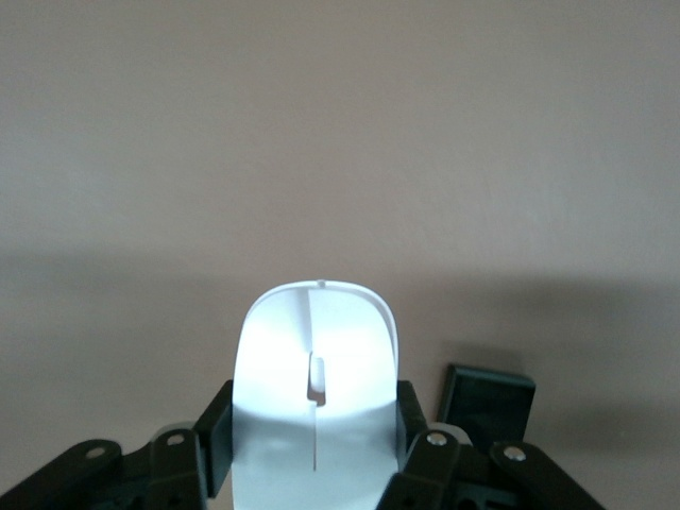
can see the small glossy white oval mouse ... true
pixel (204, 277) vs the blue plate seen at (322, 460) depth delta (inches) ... no blue plate visible
